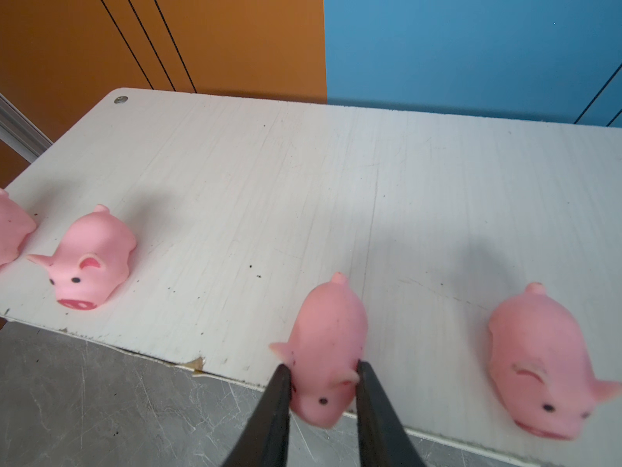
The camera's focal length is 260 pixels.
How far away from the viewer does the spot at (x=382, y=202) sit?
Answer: 16.2 centimeters
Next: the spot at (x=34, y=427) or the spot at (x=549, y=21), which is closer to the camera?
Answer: The spot at (x=549, y=21)
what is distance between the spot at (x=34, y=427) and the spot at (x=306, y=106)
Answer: 61.8 centimeters
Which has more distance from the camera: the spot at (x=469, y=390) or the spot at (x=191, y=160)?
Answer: The spot at (x=191, y=160)
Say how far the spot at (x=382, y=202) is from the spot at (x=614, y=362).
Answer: 12.2 centimeters
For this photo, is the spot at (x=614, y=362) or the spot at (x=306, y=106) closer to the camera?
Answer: The spot at (x=614, y=362)
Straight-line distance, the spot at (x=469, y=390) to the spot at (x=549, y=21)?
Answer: 34.0 centimeters
